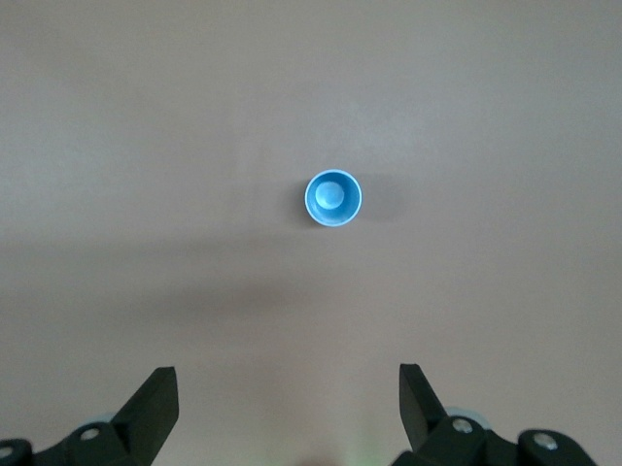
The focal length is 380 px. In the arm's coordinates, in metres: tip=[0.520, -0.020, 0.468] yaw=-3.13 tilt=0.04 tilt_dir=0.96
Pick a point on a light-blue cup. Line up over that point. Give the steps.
Light-blue cup: at (333, 196)
Spot straight below the gripper: (311, 227)
Error right in the picture ≈ 0.037 m
Error up in the picture ≈ 0.055 m
Picture right, in the arm's axes = (cos(yaw), sin(yaw)) = (cos(-3.13), sin(-3.13)) = (-1.000, -0.012)
Picture up, in the arm's axes = (-sin(yaw), cos(yaw)) = (0.012, -1.000)
Move = error right · picture right + error up · picture up = 0.037 · (-1.000, -0.012) + 0.055 · (0.012, -1.000) = (-0.036, -0.055) m
New position = tip + move = (0.520, -0.020) + (-0.036, -0.055) = (0.484, -0.075) m
Distance to move = √((-0.036)² + (-0.055)²) = 0.066 m
Lined up already (within 0.02 m)? 0.066 ≥ 0.02, so no
